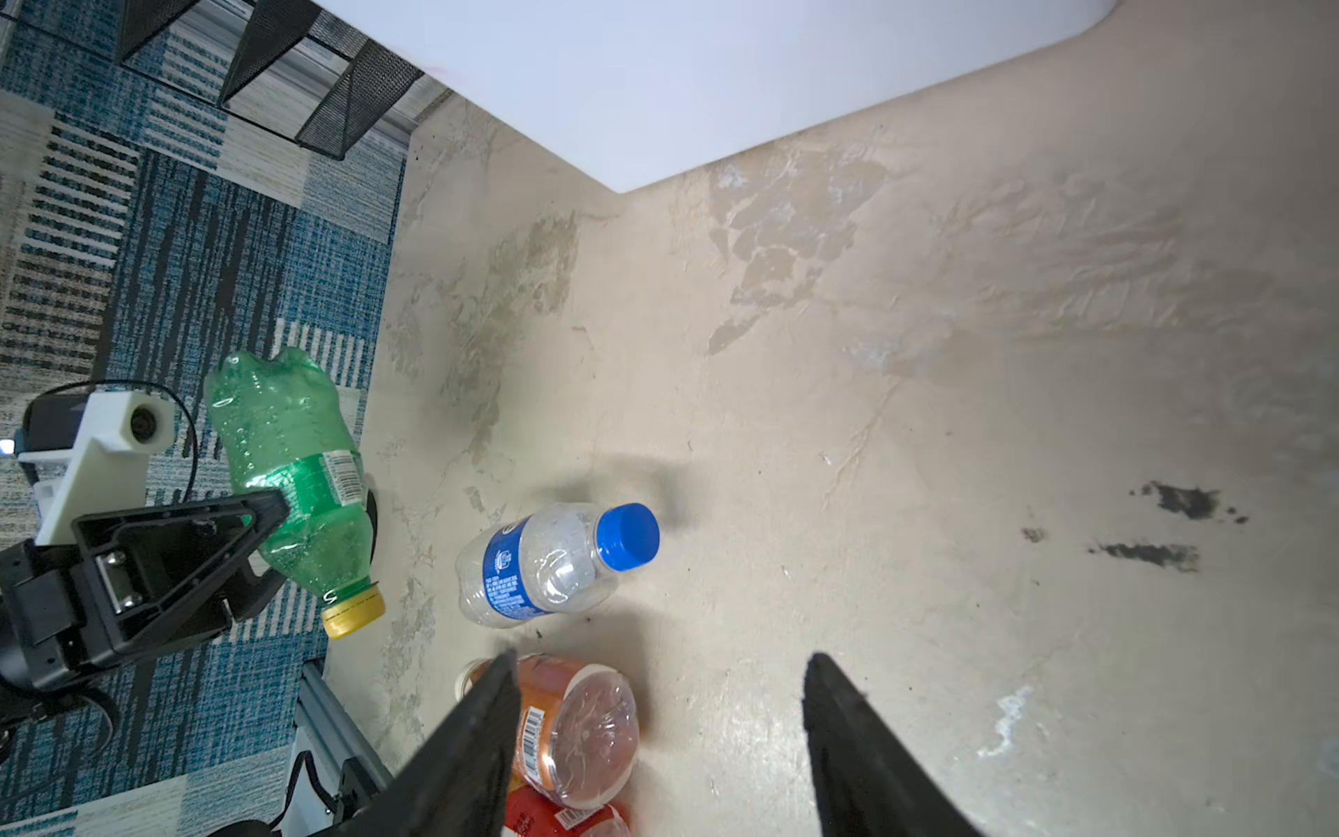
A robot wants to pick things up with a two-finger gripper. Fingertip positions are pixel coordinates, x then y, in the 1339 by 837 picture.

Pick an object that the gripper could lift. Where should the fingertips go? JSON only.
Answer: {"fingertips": [[557, 497], [566, 632]]}

